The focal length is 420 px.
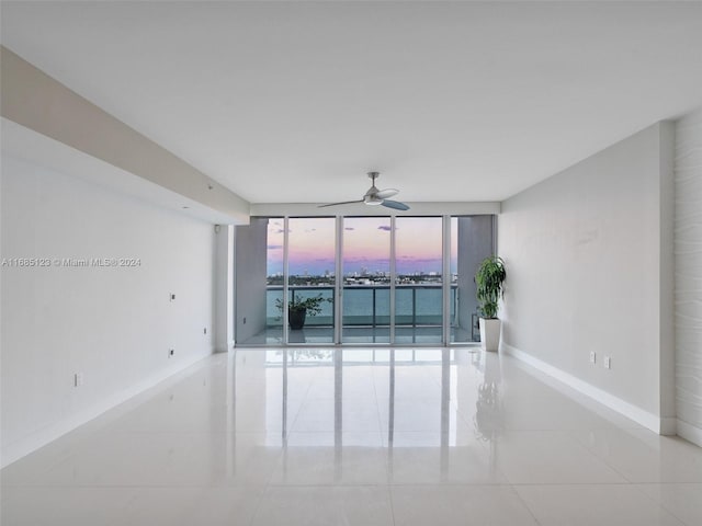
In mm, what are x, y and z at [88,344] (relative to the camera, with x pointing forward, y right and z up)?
(3809, -2397, -746)

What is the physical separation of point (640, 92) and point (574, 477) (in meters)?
2.61

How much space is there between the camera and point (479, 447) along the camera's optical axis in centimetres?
319

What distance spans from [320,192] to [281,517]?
4.69m

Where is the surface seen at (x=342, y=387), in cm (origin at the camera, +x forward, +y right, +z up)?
(482, -9, -144)

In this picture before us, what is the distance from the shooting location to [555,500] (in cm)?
246

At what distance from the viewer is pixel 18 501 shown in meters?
2.44

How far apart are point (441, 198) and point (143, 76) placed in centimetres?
515

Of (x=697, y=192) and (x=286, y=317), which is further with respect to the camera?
(x=286, y=317)

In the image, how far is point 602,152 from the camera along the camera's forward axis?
4227 millimetres

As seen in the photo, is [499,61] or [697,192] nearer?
[499,61]

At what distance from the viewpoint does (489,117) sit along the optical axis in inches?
128

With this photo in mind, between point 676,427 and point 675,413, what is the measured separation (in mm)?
114

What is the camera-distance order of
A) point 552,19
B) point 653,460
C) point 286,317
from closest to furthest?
point 552,19 → point 653,460 → point 286,317

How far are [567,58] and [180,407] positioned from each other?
4302 mm

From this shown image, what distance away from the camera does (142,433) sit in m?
3.49

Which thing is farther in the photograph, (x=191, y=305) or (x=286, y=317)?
(x=286, y=317)

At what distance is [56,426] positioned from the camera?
337cm

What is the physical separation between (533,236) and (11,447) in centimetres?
606

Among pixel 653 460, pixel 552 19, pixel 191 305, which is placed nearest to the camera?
pixel 552 19

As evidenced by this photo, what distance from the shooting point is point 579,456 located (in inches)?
119

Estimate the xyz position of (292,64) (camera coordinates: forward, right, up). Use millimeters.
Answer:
(2426, -341, 1157)

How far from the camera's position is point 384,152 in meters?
4.23
